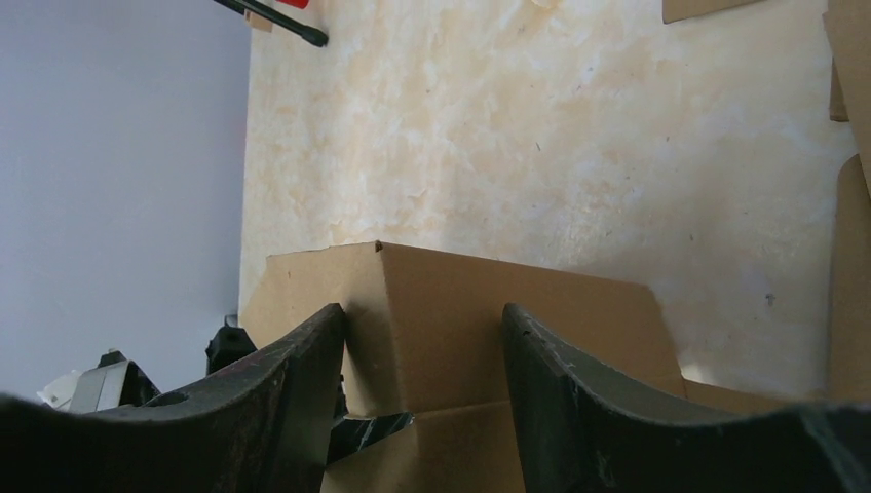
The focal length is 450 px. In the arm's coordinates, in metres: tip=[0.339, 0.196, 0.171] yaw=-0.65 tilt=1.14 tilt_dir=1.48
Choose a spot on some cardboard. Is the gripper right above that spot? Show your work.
Cardboard: at (850, 252)
Spot straight below the gripper: (424, 310)
Gap right in the image ≈ 0.093 m
Gap up in the image ≈ 0.020 m
Image right, in the arm's axes = (cos(yaw), sin(yaw)) = (cos(-0.65), sin(-0.65)) = (0.796, -0.605)
Image up, in the arm's axes = (-sin(yaw), cos(yaw)) = (0.605, 0.796)
Move = gap right · image right + gap up · image up = 0.093 · (0.796, -0.605) + 0.020 · (0.605, 0.796) = (0.086, -0.040) m
Goal = tip + move = (0.339, 0.196) + (0.086, -0.040) = (0.425, 0.156) m
Length of the move = √(0.086² + (-0.040)²) = 0.095 m
Lined up (within 0.02 m)? 0.095 ≥ 0.02, so no
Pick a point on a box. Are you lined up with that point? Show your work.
Box: at (421, 297)
Spot straight below the gripper: (424, 310)
Gap right in the image ≈ 0.010 m
Gap up in the image ≈ 0.005 m
Image right, in the arm's axes = (cos(yaw), sin(yaw)) = (cos(-0.65), sin(-0.65)) = (0.796, -0.605)
Image up, in the arm's axes = (-sin(yaw), cos(yaw)) = (0.605, 0.796)
Move = gap right · image right + gap up · image up = 0.010 · (0.796, -0.605) + 0.005 · (0.605, 0.796) = (0.011, -0.002) m
Goal = tip + move = (0.339, 0.196) + (0.011, -0.002) = (0.350, 0.194) m
Length of the move = √(0.011² + (-0.002)²) = 0.011 m
Lined up (within 0.02 m)? 0.011 < 0.02, so yes
